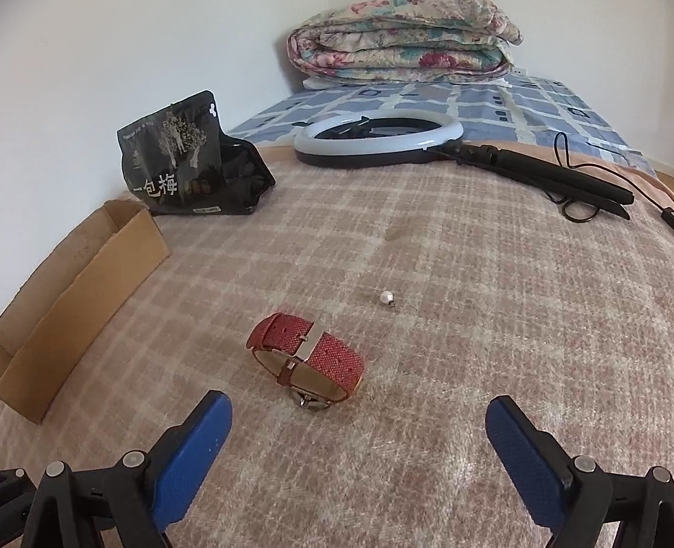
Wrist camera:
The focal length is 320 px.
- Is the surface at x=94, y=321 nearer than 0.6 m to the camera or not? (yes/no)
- yes
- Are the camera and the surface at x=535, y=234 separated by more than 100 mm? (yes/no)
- yes
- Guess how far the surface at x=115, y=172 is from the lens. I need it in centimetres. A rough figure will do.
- It's 54 cm away.
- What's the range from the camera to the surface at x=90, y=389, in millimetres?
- About 204 mm.
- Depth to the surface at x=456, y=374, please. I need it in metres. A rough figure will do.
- Close to 0.16 m.
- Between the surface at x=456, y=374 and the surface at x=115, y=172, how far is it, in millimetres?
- Approximately 721 mm.
